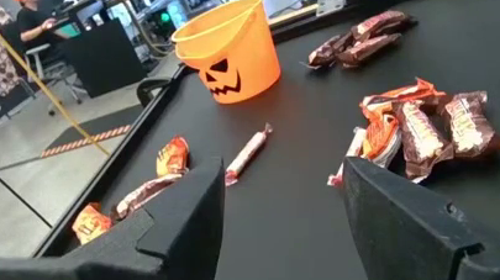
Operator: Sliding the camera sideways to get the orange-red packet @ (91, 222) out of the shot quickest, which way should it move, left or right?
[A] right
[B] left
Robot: [A]
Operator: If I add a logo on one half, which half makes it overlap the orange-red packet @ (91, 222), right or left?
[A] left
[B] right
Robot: [A]
